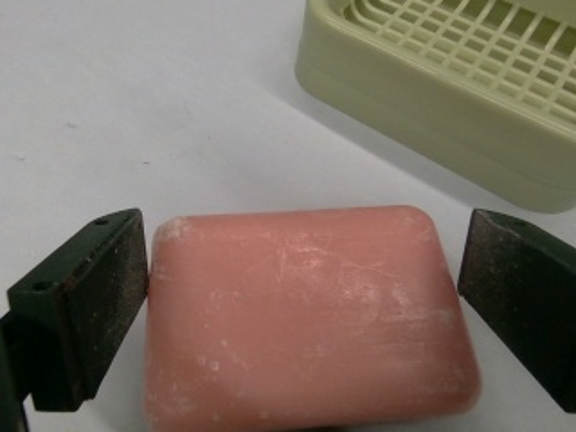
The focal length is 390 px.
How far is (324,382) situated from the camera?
8.5cm

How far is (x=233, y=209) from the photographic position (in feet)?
0.446

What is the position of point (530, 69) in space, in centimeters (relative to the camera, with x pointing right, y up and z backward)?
(9.5, 5.8, -15.6)

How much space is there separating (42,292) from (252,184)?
90 mm

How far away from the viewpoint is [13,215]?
0.130 metres

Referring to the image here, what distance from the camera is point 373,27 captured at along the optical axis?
0.164m

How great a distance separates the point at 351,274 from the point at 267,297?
21mm

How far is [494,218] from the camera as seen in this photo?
0.291 feet

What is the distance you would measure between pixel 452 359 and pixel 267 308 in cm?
4.3

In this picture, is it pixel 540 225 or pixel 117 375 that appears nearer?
pixel 117 375

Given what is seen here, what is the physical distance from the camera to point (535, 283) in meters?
0.076

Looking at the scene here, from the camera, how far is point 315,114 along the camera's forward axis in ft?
0.519

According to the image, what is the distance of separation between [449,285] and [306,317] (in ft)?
0.118

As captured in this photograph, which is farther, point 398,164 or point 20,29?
point 20,29

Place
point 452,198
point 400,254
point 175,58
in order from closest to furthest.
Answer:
point 400,254, point 452,198, point 175,58

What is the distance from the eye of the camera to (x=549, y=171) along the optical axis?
0.415ft

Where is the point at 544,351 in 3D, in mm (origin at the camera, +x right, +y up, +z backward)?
(47, -25, -74)

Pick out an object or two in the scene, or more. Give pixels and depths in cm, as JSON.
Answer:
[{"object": "pale green soap dish", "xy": [465, 143], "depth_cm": 13.6}]
